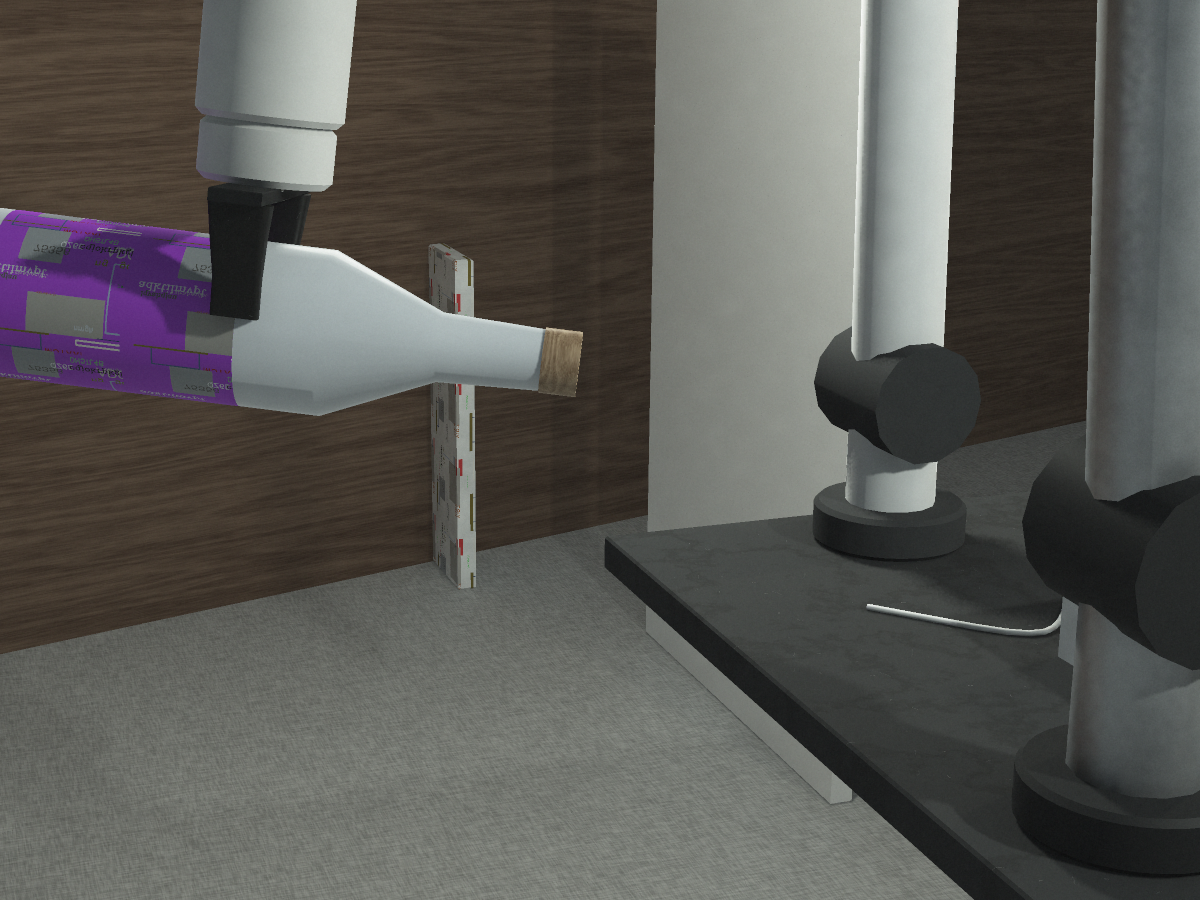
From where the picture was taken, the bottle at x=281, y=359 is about 82.2 centimetres away.
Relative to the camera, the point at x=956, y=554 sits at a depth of 155.7 centimetres.
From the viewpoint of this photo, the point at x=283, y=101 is 80.7 centimetres away.
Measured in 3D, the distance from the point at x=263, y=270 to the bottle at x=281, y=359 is 4.0 centimetres.
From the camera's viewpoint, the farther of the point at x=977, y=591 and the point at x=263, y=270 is the point at x=977, y=591.
